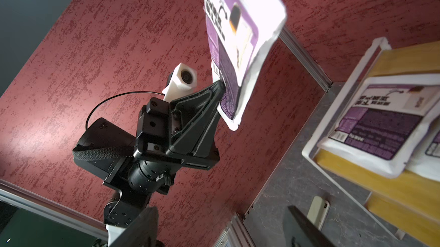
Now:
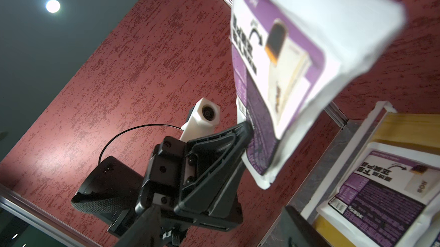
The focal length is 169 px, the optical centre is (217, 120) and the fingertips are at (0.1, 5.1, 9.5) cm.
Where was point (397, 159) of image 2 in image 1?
[394, 86]
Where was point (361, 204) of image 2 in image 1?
[362, 130]
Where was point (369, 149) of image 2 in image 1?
[366, 84]
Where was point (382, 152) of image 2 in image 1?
[379, 83]
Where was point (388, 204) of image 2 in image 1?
[388, 123]
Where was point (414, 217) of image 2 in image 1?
[413, 127]
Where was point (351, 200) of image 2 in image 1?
[352, 128]
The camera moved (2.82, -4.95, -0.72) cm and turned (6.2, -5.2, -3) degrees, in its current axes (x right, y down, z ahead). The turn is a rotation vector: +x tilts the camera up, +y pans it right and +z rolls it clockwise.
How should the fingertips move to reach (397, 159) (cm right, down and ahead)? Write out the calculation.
Match in image 1: (394, 86)
Lens distortion: small, but non-square pixels can throw off triangulation
Depth ≈ 20.2 cm
Right of the camera ≈ 21.6 cm
Down from the camera ≈ 4.3 cm
Offset = (right, down, depth) - fingertips = (21.6, 4.3, 20.2) - (0.1, 5.1, 9.5) = (21.5, -0.8, 10.7) cm
Would the fingertips close on that exact spot? no
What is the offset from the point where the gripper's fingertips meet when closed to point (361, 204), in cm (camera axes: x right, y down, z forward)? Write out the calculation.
Match in image 1: (362, 130)
Lens distortion: small, but non-square pixels can throw off triangulation
Depth ≈ 19.7 cm
Right of the camera ≈ 16.9 cm
Down from the camera ≈ 9.2 cm
Offset = (right, down, depth) - fingertips = (16.9, 9.2, 19.7) - (0.1, 5.1, 9.5) = (16.8, 4.1, 10.2) cm
Would the fingertips close on that exact spot? no
